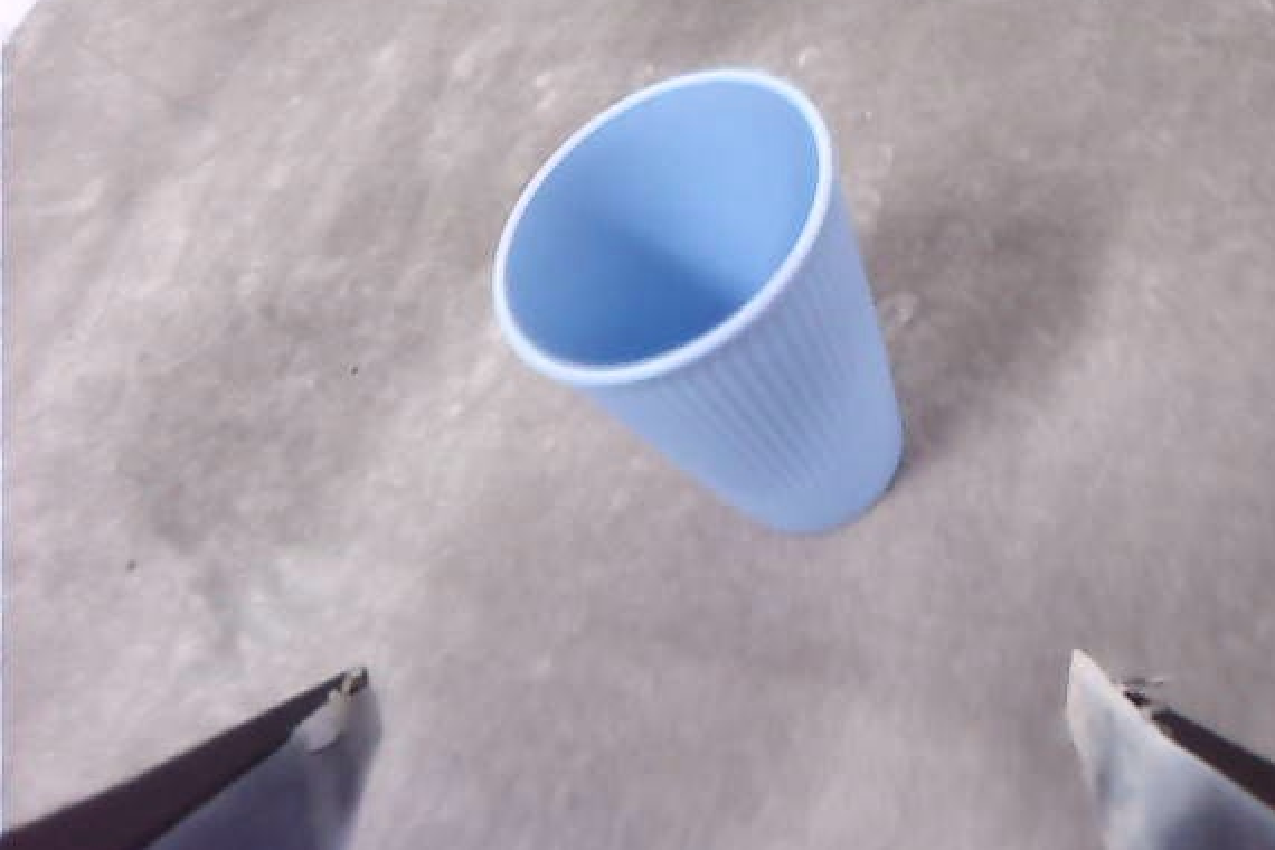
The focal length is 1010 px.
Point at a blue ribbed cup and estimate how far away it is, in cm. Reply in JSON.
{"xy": [678, 276], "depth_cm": 27.9}
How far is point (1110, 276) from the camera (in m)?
0.293
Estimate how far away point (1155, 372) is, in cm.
27.4
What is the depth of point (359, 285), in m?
0.432
